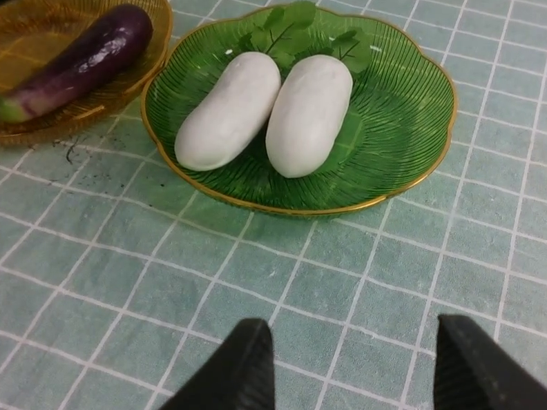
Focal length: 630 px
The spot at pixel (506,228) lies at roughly 467 millimetres from the camera.
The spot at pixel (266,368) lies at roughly 105 millimetres from the camera.
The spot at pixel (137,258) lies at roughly 456 millimetres from the camera.
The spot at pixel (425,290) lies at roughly 435 millimetres from the camera.
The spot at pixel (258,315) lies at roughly 423 millimetres from the camera.
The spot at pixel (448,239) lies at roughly 461 millimetres from the camera.
